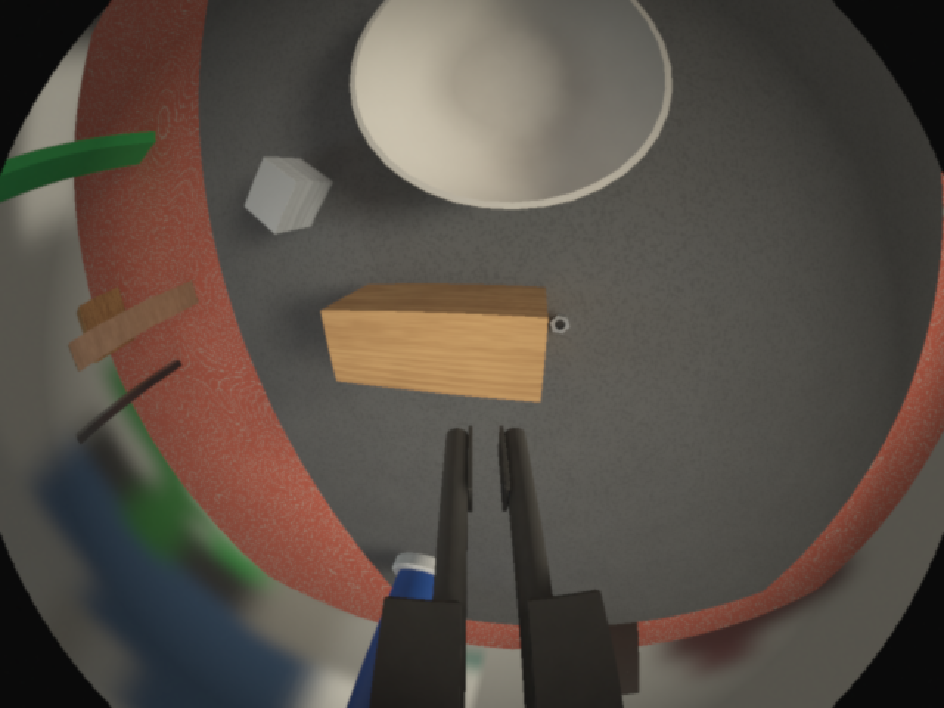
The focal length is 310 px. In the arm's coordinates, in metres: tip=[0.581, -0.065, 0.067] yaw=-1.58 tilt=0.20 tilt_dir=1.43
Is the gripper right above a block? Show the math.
Block: pixel (441, 338)
Going straight down, the gripper lands at: (505, 357)
Error right in the image ≈ -0.022 m
Error up in the image ≈ 0.032 m
Image right, in the arm's axes = (cos(yaw), sin(yaw)) = (cos(-1.58), sin(-1.58)) = (-0.009, -1.000)
Image up, in the arm's axes = (-sin(yaw), cos(yaw)) = (1.000, -0.009)
Move = error right × image right + error up × image up = -0.022 × (-0.009, -1.000) + 0.032 × (1.000, -0.009) = (0.032, 0.022) m
Goal = tip + move = (0.581, -0.065) + (0.032, 0.022) = (0.613, -0.043) m
Length of the move = √(0.032² + 0.022²) = 0.039 m
Lined up (within 0.02 m)? 0.039 ≥ 0.02, so no
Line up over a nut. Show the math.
Nut: pixel (559, 317)
Going straight down, the gripper lands at: (505, 357)
Error right in the image ≈ 0.030 m
Error up in the image ≈ 0.029 m
Image right, in the arm's axes = (cos(yaw), sin(yaw)) = (cos(-1.58), sin(-1.58)) = (-0.009, -1.000)
Image up, in the arm's axes = (-sin(yaw), cos(yaw)) = (1.000, -0.009)
Move = error right × image right + error up × image up = 0.030 × (-0.009, -1.000) + 0.029 × (1.000, -0.009) = (0.029, -0.030) m
Goal = tip + move = (0.581, -0.065) + (0.029, -0.030) = (0.610, -0.095) m
Length of the move = √(0.029² + (-0.030)²) = 0.042 m
Lined up already (within 0.02 m)? 0.042 ≥ 0.02, so no
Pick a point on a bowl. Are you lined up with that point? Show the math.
Bowl: pixel (511, 96)
Going straight down, the gripper lands at: (505, 357)
Error right in the image ≈ 0.002 m
Error up in the image ≈ 0.146 m
Image right, in the arm's axes = (cos(yaw), sin(yaw)) = (cos(-1.58), sin(-1.58)) = (-0.009, -1.000)
Image up, in the arm's axes = (-sin(yaw), cos(yaw)) = (1.000, -0.009)
Move = error right × image right + error up × image up = 0.002 × (-0.009, -1.000) + 0.146 × (1.000, -0.009) = (0.146, -0.003) m
Goal = tip + move = (0.581, -0.065) + (0.146, -0.003) = (0.727, -0.068) m
Length of the move = √(0.146² + (-0.003)²) = 0.146 m
Lined up (within 0.02 m)? 0.146 ≥ 0.02, so no
